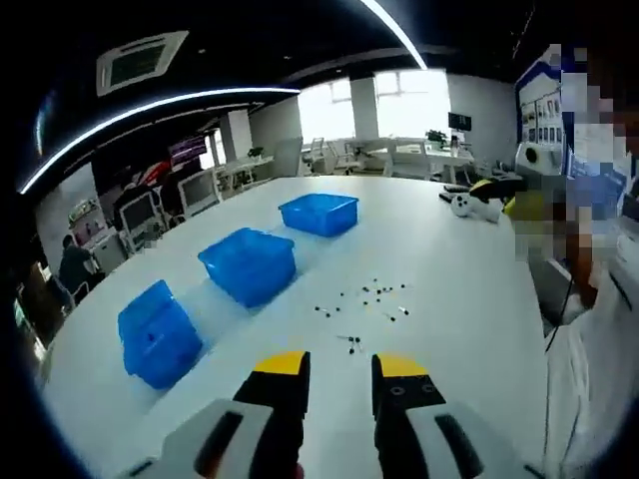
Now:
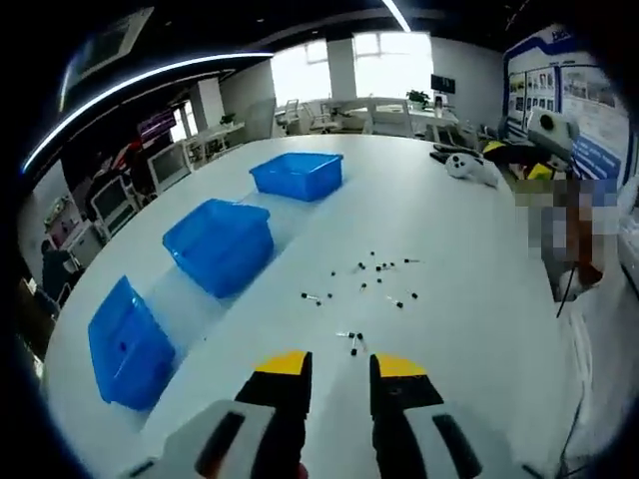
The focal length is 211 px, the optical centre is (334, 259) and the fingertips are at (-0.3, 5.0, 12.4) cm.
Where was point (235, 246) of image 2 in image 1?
[265, 266]
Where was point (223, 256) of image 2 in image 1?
[254, 272]
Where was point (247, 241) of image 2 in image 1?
[274, 264]
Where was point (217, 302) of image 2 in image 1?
[245, 310]
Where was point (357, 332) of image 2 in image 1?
[355, 336]
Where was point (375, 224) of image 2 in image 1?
[382, 256]
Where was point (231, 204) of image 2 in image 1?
[261, 233]
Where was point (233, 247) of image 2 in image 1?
[263, 267]
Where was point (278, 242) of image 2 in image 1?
[299, 268]
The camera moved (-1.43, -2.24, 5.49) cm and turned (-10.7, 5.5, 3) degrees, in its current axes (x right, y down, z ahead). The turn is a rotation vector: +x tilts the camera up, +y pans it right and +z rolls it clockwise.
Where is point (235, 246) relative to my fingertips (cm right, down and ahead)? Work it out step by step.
Match in image 1: (265, 266)
Lens distortion: too large to triangulate
Depth by eye ≈ 21.8 cm
Right of the camera ≈ -11.2 cm
Down from the camera ≈ -1.5 cm
From the fingertips = (right, down, depth) − fingertips = (-11.2, -1.5, 21.8) − (-0.3, 5.0, 12.4) = (-10.9, -6.5, 9.4) cm
If I closed now, would that point be between the fingertips? no
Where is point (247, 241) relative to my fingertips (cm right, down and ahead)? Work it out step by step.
Match in image 1: (274, 264)
Lens distortion: small
Corrected for the turn = (274, 264) rotated by (10.7, -5.5, -3) degrees = (250, 228)
Disparity in y = 228 − 241 = -13 px
Pixels from centre = 228 − 259 = -31 px
Depth = (focal length × move down − pixels from centre × move ahead) / disparity = (211 × (-2.24) − (-31) × 5.49) / (-13) = (-472.64 − (-170.19)) / (-13) = -302.45 / (-13) = 23.3 cm
Right of the camera ≈ -10.3 cm
Down from the camera ≈ -2.1 cm
From the fingertips = (right, down, depth) − fingertips = (-10.3, -2.1, 23.3) − (-0.3, 5.0, 12.4) = (-10.0, -7.1, 10.9) cm
If I closed now, would that point be between the fingertips? no
